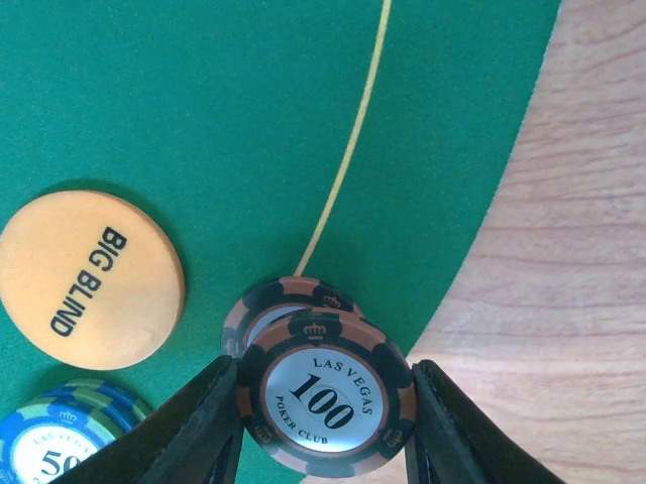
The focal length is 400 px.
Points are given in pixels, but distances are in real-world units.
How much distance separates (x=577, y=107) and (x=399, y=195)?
4.5cm

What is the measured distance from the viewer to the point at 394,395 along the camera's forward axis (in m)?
0.082

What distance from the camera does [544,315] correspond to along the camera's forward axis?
103mm

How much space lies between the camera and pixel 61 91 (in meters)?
0.092

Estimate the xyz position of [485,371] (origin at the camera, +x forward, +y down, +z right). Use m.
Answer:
(0.108, 0.036, 0.044)

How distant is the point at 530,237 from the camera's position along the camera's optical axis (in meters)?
0.098

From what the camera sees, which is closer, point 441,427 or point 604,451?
point 441,427

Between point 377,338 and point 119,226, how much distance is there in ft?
0.220

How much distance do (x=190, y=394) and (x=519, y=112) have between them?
0.299ft

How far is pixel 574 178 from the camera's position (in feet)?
0.306

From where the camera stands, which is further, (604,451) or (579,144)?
(604,451)

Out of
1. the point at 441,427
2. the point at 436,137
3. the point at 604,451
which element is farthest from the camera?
the point at 604,451

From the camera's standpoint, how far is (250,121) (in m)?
0.092

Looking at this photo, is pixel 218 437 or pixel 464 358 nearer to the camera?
pixel 218 437

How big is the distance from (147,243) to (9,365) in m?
0.060

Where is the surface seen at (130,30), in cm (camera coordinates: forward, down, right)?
(8.8, -4.7, -4.3)

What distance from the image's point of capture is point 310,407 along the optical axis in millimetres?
83

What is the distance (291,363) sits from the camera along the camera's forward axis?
0.272 feet

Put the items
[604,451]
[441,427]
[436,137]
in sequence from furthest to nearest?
1. [604,451]
2. [436,137]
3. [441,427]

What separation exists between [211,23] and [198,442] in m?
0.085

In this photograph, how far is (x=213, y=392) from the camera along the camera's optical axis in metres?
0.076

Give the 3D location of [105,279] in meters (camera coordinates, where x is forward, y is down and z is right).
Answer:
(0.100, 0.010, -0.056)

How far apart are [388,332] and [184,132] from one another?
7.1 centimetres
